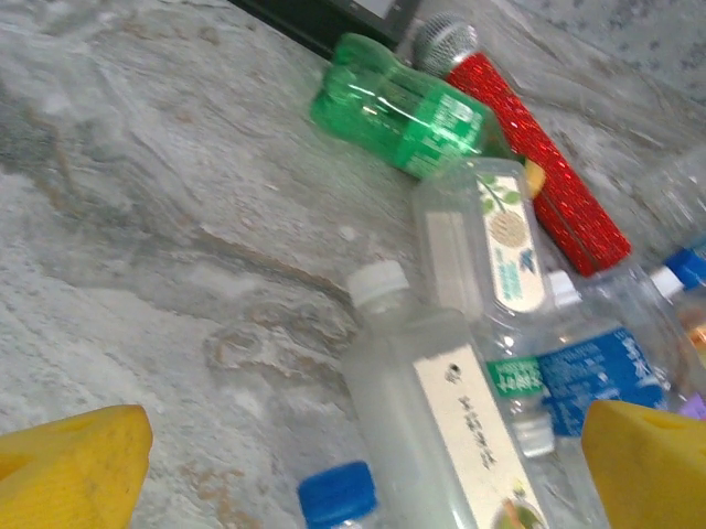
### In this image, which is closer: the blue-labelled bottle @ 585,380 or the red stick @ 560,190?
The blue-labelled bottle.

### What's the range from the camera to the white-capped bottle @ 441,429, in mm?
Approximately 180 mm.

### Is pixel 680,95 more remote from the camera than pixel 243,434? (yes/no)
Yes.

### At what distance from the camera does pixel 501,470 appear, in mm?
Approximately 182 mm.

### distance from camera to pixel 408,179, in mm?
Approximately 306 mm.

